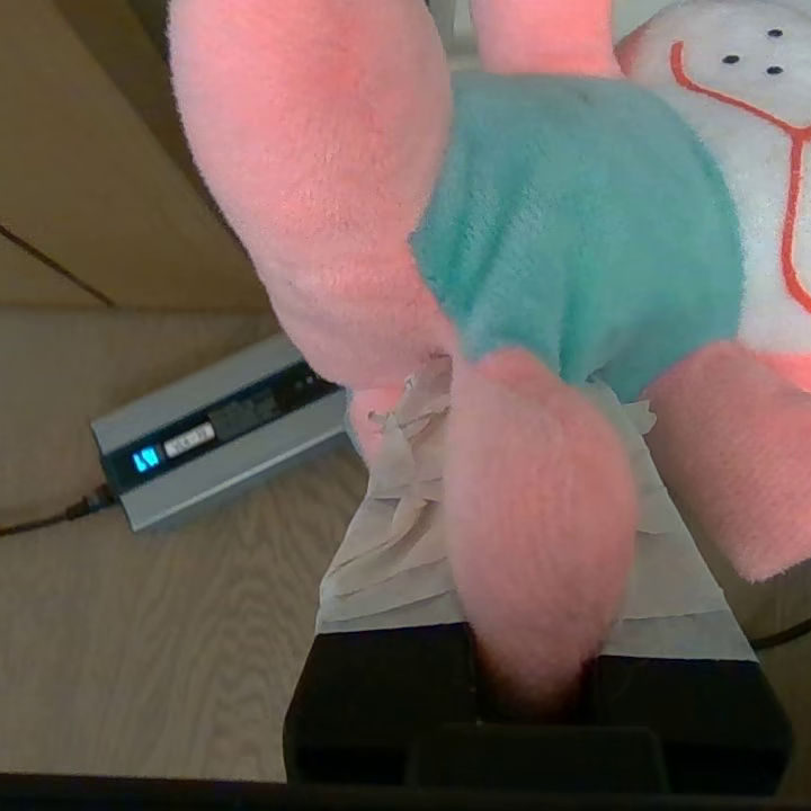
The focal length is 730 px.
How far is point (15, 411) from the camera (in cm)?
68.5
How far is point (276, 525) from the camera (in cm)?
65.9
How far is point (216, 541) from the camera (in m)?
0.659
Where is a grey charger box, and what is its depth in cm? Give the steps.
Pixel: (243, 418)
Endpoints: (195, 373), (250, 487)
Apparent size = √((250 - 195)² + (487 - 373)²) = 127 px
Real size ≈ 11.0 cm
Depth = focal length · real size / apparent size = 730 · 11.0 / 127 = 63.2 cm
